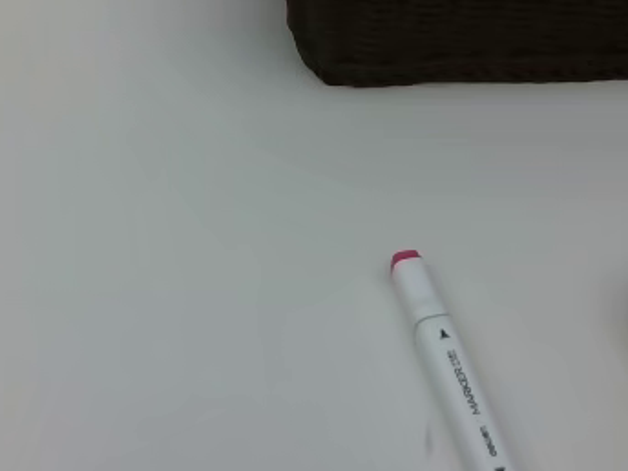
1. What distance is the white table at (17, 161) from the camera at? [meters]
0.511
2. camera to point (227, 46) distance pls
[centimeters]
57.5
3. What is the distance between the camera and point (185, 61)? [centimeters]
56.6
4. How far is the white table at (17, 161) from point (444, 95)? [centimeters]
21.1
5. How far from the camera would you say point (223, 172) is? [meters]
0.513
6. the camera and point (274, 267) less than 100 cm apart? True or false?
true
